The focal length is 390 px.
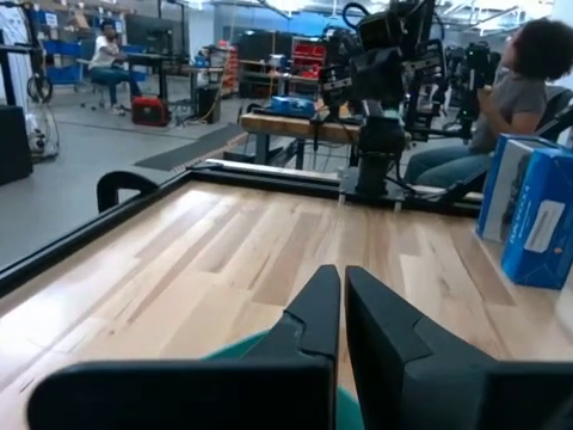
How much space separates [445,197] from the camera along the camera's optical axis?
726 millimetres

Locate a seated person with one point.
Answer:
[524,74]

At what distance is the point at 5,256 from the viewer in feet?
6.79

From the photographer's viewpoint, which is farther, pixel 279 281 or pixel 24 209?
pixel 24 209

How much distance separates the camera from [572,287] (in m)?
0.48

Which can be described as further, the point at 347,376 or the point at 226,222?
the point at 226,222

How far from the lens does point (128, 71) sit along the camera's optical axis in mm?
5226

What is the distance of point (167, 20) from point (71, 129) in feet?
5.89

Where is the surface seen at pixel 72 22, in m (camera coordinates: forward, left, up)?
(4.974, 2.642, 2.388)

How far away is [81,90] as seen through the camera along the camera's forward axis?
5.79 meters

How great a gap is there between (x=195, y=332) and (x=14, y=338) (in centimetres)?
15.1

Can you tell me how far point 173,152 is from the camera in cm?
414.5

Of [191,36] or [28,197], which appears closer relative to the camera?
[28,197]

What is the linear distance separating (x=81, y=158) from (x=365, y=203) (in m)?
3.73

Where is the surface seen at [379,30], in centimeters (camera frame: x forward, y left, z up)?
(54.6, -13.4, 26.5)

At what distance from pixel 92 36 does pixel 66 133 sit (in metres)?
1.41

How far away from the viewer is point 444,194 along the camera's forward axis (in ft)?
2.37

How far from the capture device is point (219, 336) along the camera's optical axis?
0.36 m
